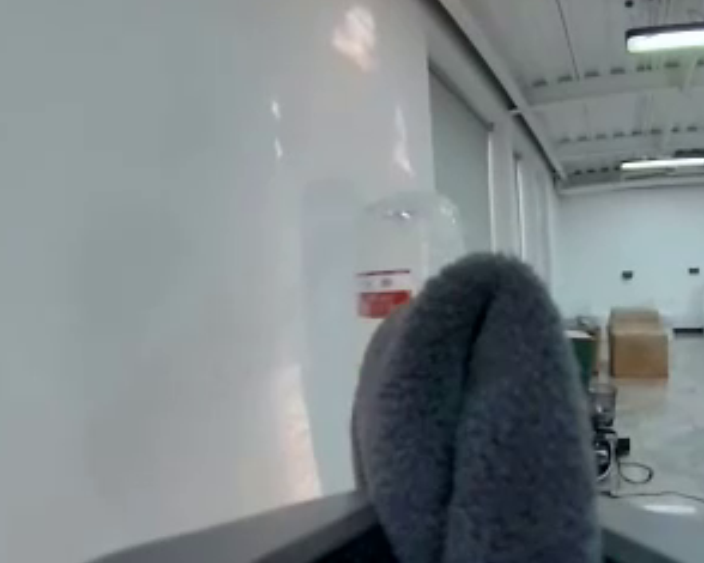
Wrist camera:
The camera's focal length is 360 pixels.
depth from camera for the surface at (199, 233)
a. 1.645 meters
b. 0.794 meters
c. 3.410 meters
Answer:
b.
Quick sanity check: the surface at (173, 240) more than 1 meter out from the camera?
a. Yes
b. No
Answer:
b.
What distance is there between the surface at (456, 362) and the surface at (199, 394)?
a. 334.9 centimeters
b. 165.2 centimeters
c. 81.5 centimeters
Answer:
c.
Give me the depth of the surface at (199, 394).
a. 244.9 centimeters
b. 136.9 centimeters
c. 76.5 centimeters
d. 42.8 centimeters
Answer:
c.
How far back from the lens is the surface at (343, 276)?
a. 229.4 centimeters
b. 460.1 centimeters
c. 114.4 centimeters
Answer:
c.
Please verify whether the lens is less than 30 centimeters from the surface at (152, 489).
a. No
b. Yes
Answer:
a.
